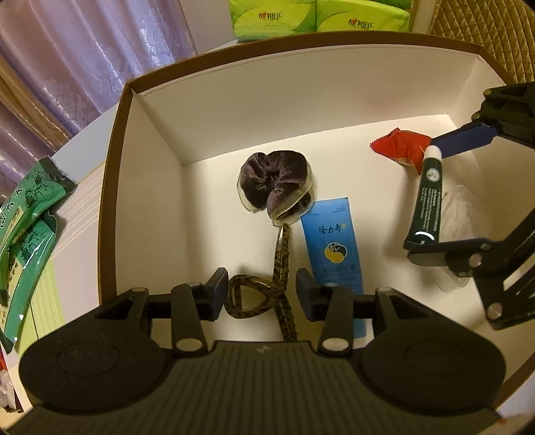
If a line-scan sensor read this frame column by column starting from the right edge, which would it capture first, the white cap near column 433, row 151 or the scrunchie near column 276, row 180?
the white cap
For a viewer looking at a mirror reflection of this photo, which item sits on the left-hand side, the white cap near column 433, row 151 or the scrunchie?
the white cap
